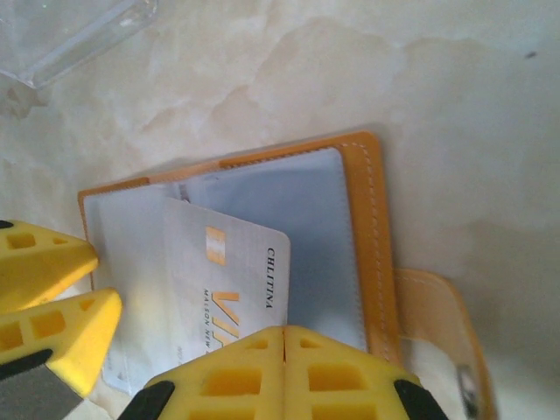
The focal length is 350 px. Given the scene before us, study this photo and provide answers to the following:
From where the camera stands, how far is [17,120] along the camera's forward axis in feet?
0.68

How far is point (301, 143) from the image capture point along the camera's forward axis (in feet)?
0.36

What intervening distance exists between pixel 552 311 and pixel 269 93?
0.10m

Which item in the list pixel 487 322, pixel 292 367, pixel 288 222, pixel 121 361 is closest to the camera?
pixel 292 367

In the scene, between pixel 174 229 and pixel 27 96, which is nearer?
pixel 174 229

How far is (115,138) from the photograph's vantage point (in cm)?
16.0

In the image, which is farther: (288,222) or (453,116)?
(288,222)

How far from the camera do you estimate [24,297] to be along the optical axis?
0.502ft

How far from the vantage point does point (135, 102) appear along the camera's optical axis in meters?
0.15

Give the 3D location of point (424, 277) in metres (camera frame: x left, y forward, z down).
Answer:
(-0.041, 0.097, 0.018)

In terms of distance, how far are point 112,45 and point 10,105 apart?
108mm

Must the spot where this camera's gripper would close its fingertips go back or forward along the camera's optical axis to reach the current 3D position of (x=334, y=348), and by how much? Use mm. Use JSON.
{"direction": "back", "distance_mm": 17}

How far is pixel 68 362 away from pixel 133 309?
4.4 centimetres

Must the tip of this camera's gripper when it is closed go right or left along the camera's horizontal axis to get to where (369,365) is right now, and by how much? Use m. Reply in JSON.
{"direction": "right", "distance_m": 0.017}

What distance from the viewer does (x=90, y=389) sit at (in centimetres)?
13.4

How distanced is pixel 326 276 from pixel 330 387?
42mm

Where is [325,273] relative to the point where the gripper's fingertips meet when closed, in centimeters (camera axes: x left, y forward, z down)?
(-1.4, 1.7, -1.6)

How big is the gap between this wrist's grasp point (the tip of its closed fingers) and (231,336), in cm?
3.4

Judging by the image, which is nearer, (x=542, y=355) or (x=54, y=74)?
(x=542, y=355)

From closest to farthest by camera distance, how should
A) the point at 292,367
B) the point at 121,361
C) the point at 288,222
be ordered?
the point at 292,367
the point at 288,222
the point at 121,361

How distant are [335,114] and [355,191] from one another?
2.4 cm

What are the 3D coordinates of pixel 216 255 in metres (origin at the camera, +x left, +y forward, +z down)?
(0.022, 0.120, 0.014)

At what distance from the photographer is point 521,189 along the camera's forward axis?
8.2 cm

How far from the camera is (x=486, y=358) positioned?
0.09 meters

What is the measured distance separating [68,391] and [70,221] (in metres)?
0.10

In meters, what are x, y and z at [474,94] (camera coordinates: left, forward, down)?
(-0.048, 0.084, -0.029)

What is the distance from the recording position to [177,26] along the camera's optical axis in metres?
0.13
